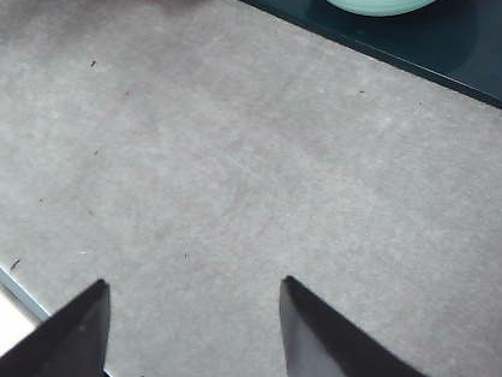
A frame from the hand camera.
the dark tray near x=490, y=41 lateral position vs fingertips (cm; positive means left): -17
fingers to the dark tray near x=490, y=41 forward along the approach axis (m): 0.22
